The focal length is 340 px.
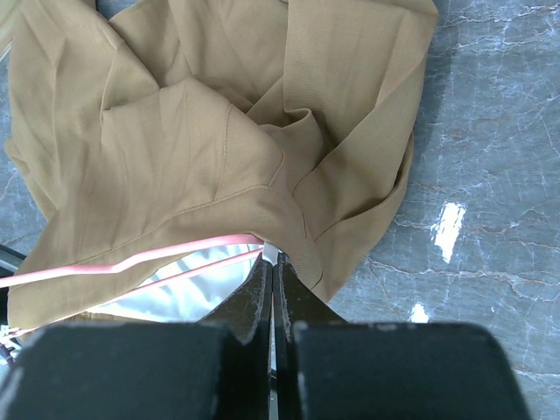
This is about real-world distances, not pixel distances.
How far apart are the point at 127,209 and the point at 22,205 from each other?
0.306m

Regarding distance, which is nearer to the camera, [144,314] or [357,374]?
[357,374]

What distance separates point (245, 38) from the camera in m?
0.292

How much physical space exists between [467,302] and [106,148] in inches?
13.05

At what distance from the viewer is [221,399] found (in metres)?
0.035

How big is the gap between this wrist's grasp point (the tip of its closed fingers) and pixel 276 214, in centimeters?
3.0

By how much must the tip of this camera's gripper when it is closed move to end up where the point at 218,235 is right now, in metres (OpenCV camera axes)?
(-0.029, -0.008, 0.028)

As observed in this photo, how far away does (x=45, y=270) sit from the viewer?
0.246 m

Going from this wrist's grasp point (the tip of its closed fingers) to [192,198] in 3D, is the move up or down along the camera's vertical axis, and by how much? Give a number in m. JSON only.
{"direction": "up", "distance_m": 0.028}

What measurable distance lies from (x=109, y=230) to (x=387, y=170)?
212 mm

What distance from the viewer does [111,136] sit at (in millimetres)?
300

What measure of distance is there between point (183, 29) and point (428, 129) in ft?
0.761

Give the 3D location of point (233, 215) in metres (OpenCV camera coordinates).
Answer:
(-0.024, 0.003, 0.180)

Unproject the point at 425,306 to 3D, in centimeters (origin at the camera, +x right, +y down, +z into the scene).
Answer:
(12.2, 7.9, 28.2)

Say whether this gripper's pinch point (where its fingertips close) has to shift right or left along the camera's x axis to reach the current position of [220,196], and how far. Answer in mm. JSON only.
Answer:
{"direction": "left", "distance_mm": 30}

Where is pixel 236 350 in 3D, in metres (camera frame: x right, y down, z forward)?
(-0.005, 0.017, 0.042)

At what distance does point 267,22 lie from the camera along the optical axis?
280 mm

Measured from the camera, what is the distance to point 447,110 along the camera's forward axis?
0.260 m

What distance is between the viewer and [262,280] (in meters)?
0.107

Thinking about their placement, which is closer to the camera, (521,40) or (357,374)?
(357,374)

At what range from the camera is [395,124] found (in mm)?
236

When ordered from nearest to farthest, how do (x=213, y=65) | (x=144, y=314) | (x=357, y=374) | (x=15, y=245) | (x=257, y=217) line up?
(x=357, y=374) < (x=257, y=217) < (x=144, y=314) < (x=213, y=65) < (x=15, y=245)

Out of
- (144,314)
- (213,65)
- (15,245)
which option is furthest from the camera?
(15,245)

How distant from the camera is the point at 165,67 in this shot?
325 mm

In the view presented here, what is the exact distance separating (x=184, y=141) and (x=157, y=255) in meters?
0.088

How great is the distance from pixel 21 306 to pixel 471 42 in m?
0.387

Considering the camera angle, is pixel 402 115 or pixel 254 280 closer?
pixel 254 280
